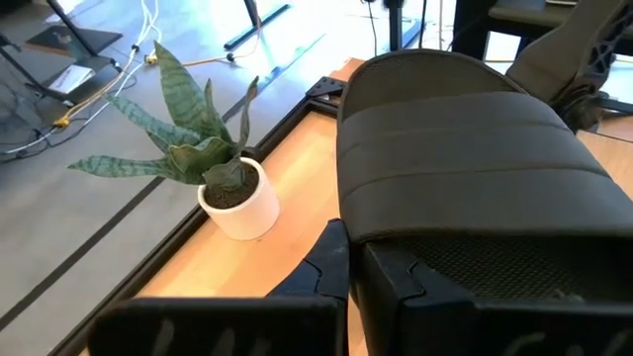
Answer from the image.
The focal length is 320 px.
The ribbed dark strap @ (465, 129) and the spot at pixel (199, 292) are 41cm apart.
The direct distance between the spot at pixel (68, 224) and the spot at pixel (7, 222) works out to 47cm.
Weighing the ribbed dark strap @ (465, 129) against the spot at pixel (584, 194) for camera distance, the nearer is the spot at pixel (584, 194).
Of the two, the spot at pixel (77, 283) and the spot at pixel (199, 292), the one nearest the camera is the spot at pixel (199, 292).
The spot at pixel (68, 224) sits 177cm from the camera.
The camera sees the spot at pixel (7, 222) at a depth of 189cm.
